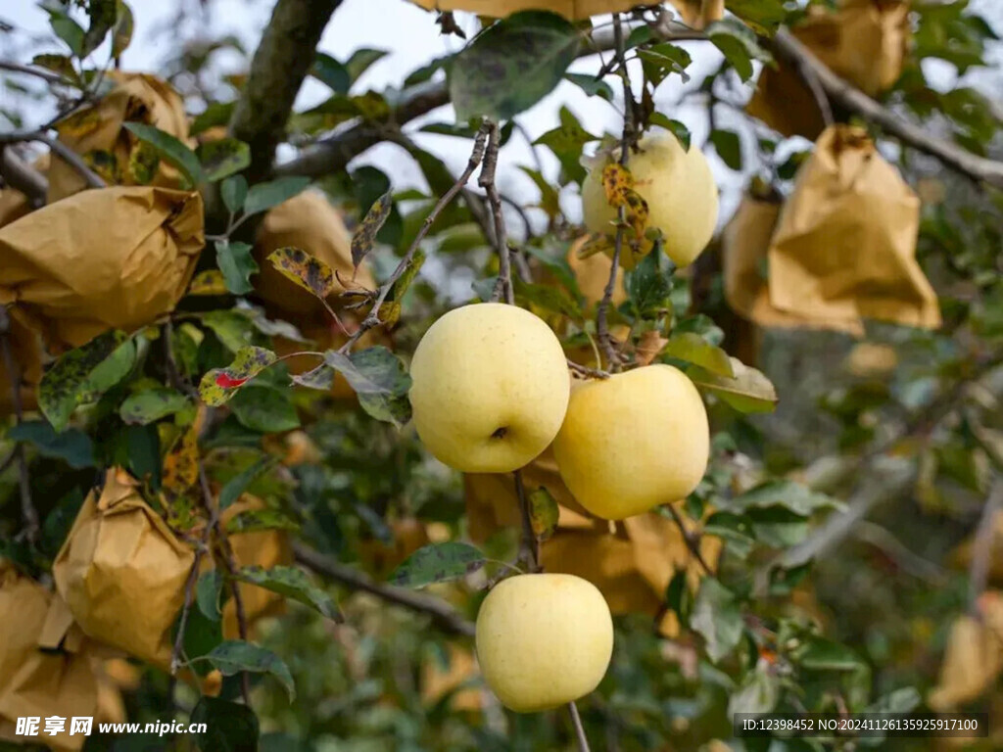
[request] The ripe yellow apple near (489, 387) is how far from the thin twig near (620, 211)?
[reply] 0.160m.
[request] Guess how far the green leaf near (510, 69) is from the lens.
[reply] 0.655m.
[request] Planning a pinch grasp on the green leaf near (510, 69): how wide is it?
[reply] 0.041m.
